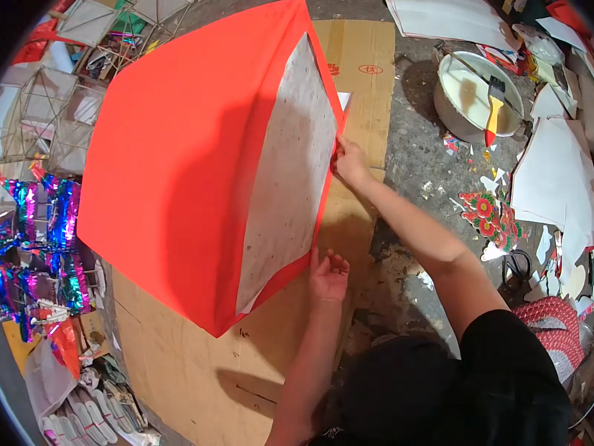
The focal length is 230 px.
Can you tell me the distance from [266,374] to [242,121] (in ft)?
2.143

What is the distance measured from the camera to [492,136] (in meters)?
0.275

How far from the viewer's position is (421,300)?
17.12 inches

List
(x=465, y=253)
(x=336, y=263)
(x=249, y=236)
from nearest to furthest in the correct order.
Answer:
(x=249, y=236) < (x=465, y=253) < (x=336, y=263)

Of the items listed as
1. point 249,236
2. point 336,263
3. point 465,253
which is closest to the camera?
point 249,236

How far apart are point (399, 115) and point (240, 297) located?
503 mm

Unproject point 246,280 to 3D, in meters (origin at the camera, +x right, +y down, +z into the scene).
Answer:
(-0.051, 0.056, 0.219)

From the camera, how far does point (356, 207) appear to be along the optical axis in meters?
0.487

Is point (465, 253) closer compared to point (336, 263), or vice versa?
point (465, 253)

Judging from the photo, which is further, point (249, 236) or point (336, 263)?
point (336, 263)

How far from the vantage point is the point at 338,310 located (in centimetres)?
38.6

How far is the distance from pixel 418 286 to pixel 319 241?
0.823ft

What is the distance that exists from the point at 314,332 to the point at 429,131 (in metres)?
0.501

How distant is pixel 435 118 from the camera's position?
0.426m

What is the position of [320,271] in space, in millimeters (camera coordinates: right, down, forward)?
(46, 94, 431)

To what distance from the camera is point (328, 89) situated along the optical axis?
0.337 meters

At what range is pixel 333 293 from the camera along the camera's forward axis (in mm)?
403

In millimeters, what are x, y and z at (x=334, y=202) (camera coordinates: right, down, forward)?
(82, -46, 501)

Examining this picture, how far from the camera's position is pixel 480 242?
39.4 centimetres

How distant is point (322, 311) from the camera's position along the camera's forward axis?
0.384 m

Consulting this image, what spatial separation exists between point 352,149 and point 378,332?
1.336 feet

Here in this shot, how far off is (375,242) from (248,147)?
14.88 inches
